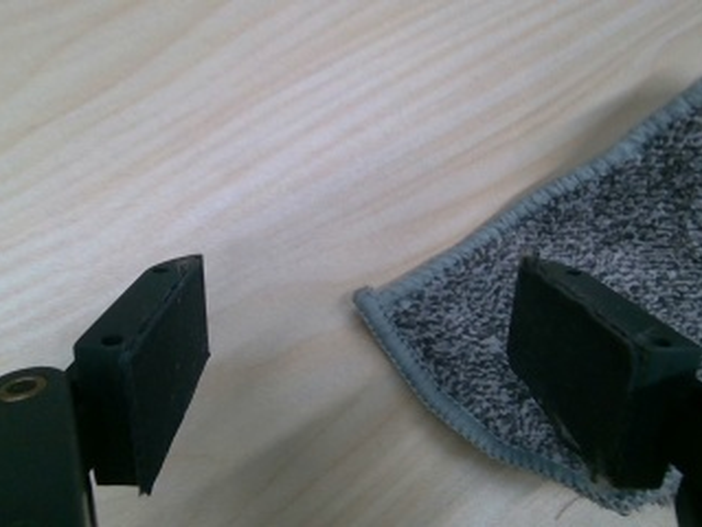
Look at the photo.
- From this vantage point, how far off is the towel at pixel (665, 231)? Answer in a sentence.
- It's roughly 0.145 meters from the lens.
- From this vantage point, how far off is the spot at (97, 31)? Answer in a sentence.
- It's roughly 0.150 meters from the lens.
- From this vantage point, how far off is the spot at (27, 337)? Answer in a sentence.
- It's roughly 0.117 meters from the lens.
- From this vantage point, how far off is the spot at (207, 422)? Answer in a sentence.
- It's roughly 0.117 meters from the lens.
- From this vantage point, how far off is the spot at (323, 479)? Answer in a sentence.
- It's roughly 0.116 meters from the lens.
- From this vantage point, how far off is the spot at (275, 161)? Answer in a sentence.
- It's roughly 0.143 meters from the lens.
